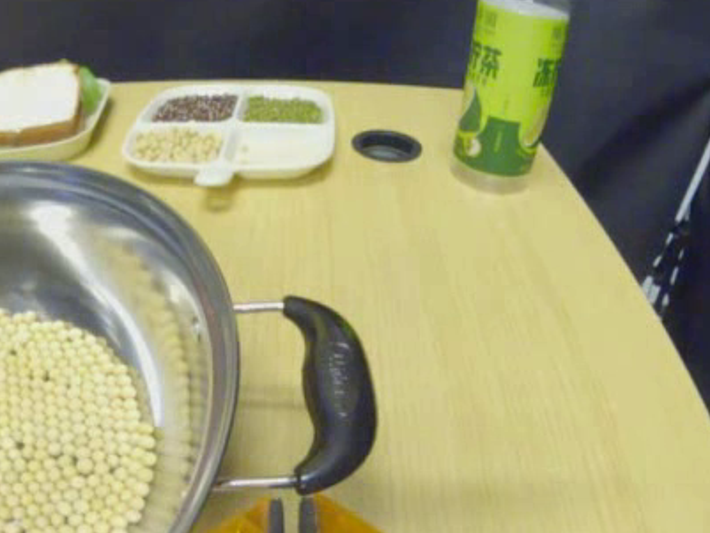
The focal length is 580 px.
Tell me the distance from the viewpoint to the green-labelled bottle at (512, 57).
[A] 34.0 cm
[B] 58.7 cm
[A]
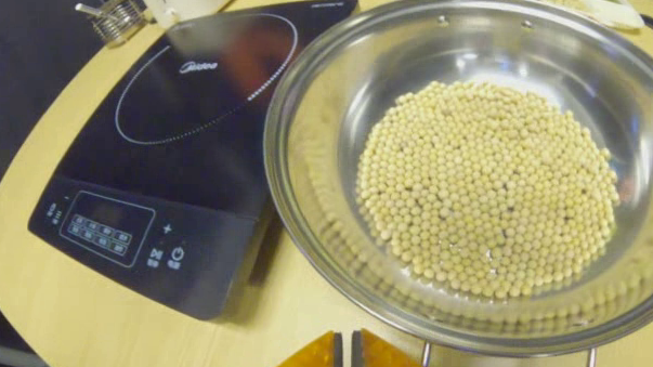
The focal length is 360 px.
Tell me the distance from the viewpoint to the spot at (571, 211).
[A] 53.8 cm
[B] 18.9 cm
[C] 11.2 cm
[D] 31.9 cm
[B]
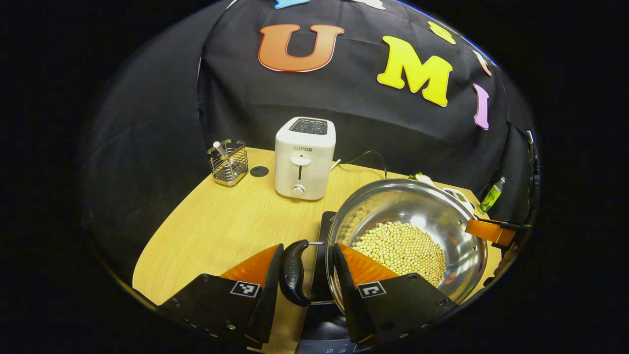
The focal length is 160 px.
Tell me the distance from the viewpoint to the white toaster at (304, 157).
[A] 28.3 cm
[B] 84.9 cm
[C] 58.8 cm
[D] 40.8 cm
[A]
